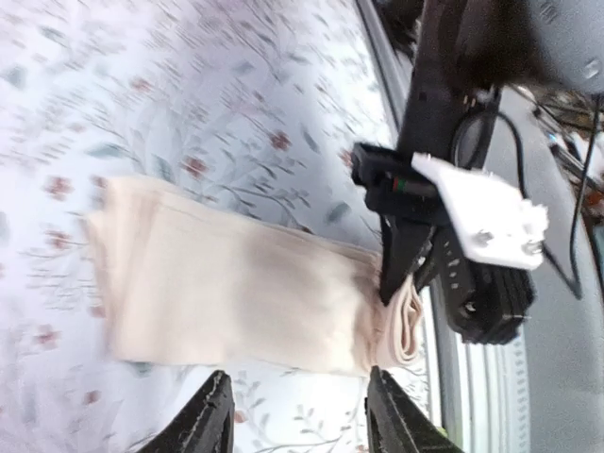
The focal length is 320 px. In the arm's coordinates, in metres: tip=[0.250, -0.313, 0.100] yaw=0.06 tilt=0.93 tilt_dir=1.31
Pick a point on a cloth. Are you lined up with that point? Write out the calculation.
Cloth: at (209, 287)
Spot straight below the gripper: (237, 370)
Error right in the picture ≈ -0.020 m
Error up in the picture ≈ 0.048 m
Picture right, in the arm's axes = (cos(yaw), sin(yaw)) = (cos(0.06), sin(0.06)) = (0.998, 0.060)
Picture up, in the arm's axes = (-sin(yaw), cos(yaw)) = (-0.060, 0.998)
Move = error right × picture right + error up × picture up = -0.020 × (0.998, 0.060) + 0.048 × (-0.060, 0.998) = (-0.023, 0.047) m
Target = tip + move = (0.250, -0.313) + (-0.023, 0.047) = (0.227, -0.266) m
Distance to move = √((-0.023)² + 0.047²) = 0.052 m
Lined up (within 0.02 m)? 0.052 ≥ 0.02, so no
